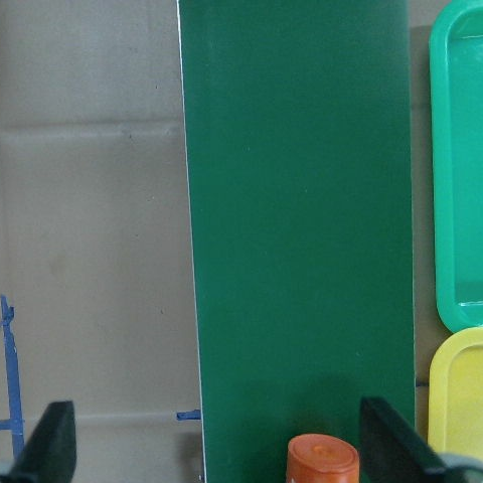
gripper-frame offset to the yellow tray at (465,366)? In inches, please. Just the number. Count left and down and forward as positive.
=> (-8.9, 2.7, 8.8)
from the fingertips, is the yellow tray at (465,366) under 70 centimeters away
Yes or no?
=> yes
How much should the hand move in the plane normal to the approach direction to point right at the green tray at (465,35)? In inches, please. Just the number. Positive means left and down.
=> (-8.3, -7.9)
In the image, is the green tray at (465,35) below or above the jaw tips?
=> above
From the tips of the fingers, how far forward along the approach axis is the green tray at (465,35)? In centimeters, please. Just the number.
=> 22.1
